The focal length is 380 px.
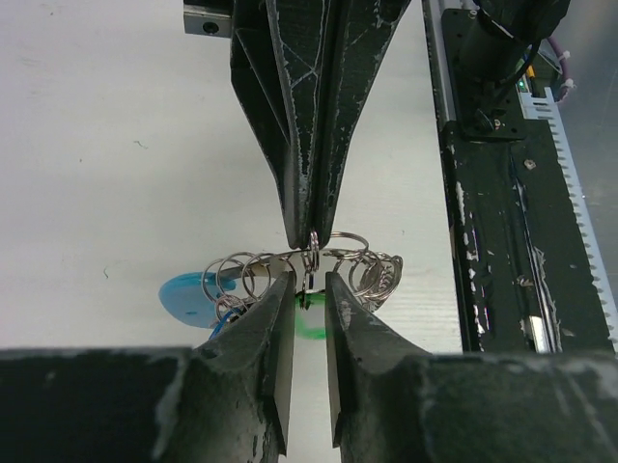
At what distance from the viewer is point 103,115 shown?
1.276 ft

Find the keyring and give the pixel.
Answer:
(253, 271)

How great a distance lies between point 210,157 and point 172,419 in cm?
36.6

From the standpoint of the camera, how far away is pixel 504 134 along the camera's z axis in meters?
0.39

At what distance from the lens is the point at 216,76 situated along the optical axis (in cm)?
41.7

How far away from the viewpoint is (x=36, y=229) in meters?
0.34

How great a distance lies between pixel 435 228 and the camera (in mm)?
354

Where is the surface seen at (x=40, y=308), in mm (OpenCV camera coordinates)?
(-227, 64, 307)

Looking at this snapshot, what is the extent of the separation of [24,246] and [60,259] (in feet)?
0.12

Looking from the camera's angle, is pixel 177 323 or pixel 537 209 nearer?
pixel 177 323

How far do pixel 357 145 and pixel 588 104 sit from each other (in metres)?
0.27

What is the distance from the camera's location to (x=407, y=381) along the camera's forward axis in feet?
0.11

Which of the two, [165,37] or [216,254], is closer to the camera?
[216,254]

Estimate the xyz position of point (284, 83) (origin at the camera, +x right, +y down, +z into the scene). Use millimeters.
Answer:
(-9, -42, 107)

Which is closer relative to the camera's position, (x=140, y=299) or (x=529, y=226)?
(x=140, y=299)

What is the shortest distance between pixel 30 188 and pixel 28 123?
79mm

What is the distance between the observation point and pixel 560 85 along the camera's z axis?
1.419ft

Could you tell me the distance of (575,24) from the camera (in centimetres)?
47.4
